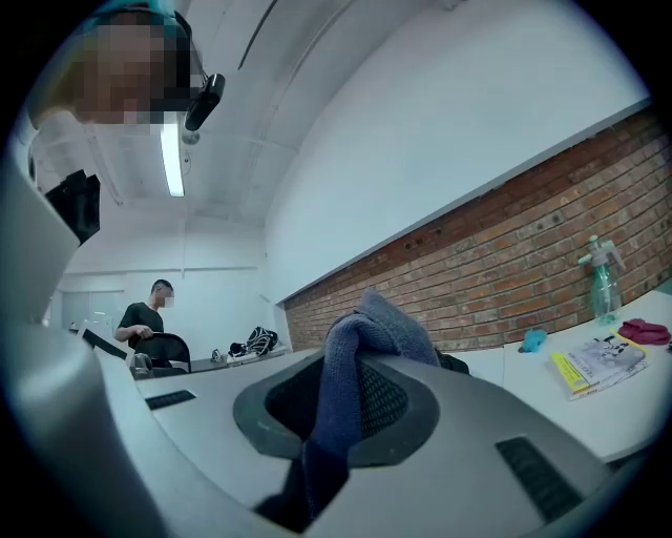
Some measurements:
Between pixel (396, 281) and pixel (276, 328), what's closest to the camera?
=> pixel (396, 281)
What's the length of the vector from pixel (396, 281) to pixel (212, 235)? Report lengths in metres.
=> 3.1 metres
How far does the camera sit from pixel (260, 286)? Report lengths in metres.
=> 2.6 metres
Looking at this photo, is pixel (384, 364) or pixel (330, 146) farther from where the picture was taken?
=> pixel (330, 146)
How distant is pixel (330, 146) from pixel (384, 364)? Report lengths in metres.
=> 1.6 metres
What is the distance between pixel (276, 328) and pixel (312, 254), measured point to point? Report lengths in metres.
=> 1.7 metres
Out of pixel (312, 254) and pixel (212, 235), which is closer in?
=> pixel (312, 254)
